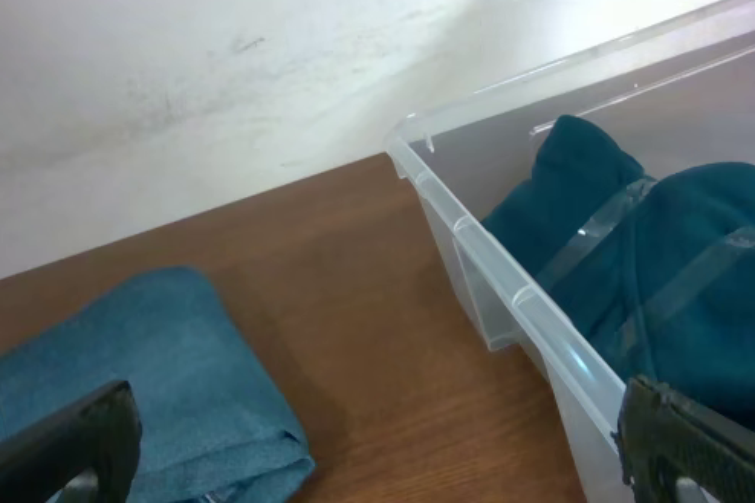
in-plane offset from the gripper's centerline to the container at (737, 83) (millimetres; positive means right and down) ... (244, -13)
range to the blue cloth at (153, 337) from gripper tips (millimetres) ... 285
the container forward offset from the fingertips along the gripper's pointing direction (millimetres) ... 279
